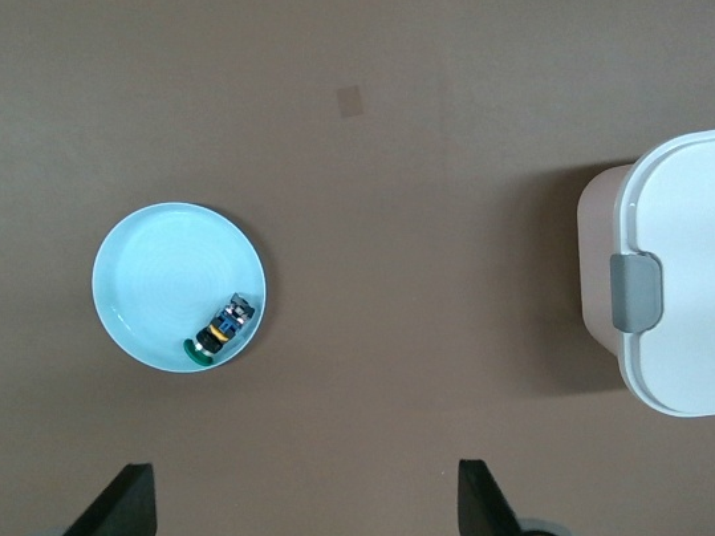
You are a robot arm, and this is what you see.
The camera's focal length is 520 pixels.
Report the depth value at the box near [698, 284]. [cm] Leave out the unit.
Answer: 41.3
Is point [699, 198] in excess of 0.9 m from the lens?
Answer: No
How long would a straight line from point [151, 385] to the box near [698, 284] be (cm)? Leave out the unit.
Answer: 54.5
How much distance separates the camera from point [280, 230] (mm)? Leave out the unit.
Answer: 553
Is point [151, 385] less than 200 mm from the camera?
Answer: No
